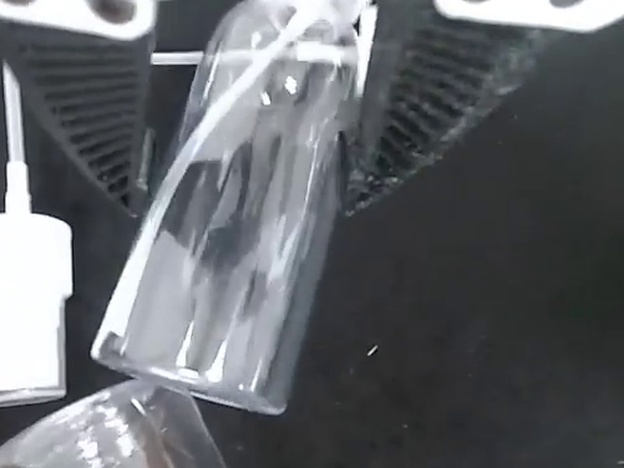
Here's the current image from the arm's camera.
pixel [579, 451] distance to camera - 13 centimetres
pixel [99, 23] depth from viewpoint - 8 centimetres
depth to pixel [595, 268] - 15 centimetres
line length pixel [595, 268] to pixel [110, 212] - 13 centimetres
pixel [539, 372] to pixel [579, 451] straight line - 2 centimetres
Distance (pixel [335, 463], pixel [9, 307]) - 8 centimetres
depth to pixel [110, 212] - 15 centimetres
